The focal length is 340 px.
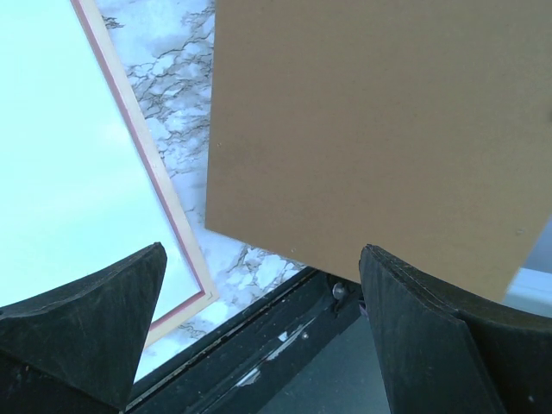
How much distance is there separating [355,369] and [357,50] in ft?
1.86

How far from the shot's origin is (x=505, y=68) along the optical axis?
218mm

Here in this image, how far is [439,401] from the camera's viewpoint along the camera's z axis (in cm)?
8.0

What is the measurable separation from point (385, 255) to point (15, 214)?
0.34 metres

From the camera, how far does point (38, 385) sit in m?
0.07

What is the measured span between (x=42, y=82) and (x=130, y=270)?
1.020ft

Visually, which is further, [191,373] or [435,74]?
[191,373]

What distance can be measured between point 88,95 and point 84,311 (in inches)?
13.16

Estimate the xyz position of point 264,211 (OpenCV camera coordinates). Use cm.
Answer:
(-1.4, 0.1, 34.4)

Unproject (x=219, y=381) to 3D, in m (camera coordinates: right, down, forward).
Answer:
(-0.079, 0.228, 0.449)

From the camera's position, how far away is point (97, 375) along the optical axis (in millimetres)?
92

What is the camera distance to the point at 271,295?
0.50m

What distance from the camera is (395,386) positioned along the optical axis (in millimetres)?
107

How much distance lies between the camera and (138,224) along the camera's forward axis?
38.1 centimetres

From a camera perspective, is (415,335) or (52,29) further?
(52,29)

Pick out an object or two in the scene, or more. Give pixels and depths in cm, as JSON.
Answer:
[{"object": "board", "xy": [379, 129], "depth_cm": 26.6}]

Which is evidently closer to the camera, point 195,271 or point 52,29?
point 52,29

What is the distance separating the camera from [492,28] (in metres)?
0.21
